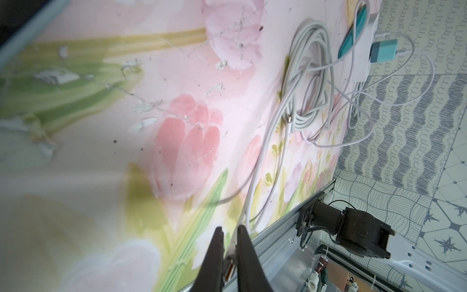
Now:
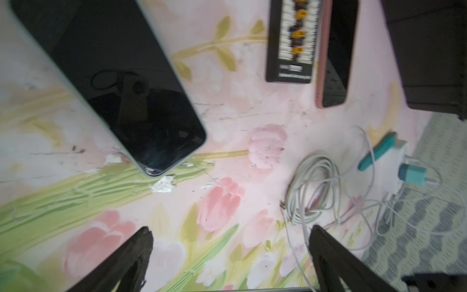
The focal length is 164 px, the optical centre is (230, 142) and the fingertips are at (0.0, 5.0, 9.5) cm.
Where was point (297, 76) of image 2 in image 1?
out of view
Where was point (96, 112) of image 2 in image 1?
out of view
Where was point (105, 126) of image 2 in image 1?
out of view
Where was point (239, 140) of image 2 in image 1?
[177, 2]
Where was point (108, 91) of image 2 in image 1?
out of view
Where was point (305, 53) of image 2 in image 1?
out of view
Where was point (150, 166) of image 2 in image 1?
out of view
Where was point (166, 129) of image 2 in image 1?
out of view
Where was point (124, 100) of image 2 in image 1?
out of view
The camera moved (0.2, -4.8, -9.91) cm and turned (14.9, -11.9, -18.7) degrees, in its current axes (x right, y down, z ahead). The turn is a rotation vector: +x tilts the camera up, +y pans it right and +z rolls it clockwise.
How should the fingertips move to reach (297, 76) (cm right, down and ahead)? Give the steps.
Same point in image 1: out of view, so can't triangulate
Estimated depth ≈ 21.0 cm
Right of the camera ≈ 8.5 cm
Down from the camera ≈ -7.9 cm
From the fingertips = (right, down, depth) − fingertips = (8.5, -7.9, 21.0) − (0.0, 5.0, 9.5) = (8.5, -12.9, 11.5) cm
Between the fingers? no
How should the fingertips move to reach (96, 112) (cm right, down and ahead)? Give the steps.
Same point in image 1: out of view, so can't triangulate
Estimated depth ≈ 13.3 cm
Right of the camera = (x − centre x) × depth / focal length = (96 − 230) × 13.3 / 164 = -10.9 cm
Down from the camera = (y − centre y) × depth / focal length = (112 − 142) × 13.3 / 164 = -2.4 cm
From the fingertips = (right, down, depth) − fingertips = (-10.9, -2.4, 13.3) − (0.0, 5.0, 9.5) = (-10.9, -7.4, 3.8) cm
Between the fingers? no
